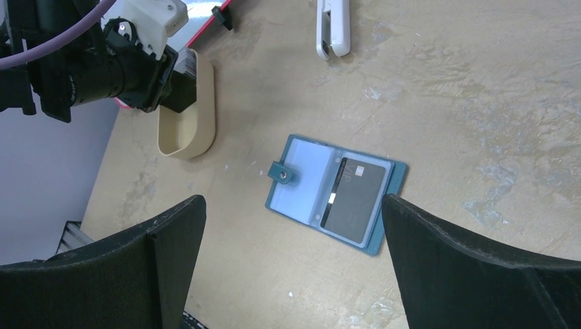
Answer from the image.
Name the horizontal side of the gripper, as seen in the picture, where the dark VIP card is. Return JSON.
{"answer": "right"}
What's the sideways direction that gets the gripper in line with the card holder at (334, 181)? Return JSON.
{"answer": "right"}
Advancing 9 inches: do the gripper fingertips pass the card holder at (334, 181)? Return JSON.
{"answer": true}
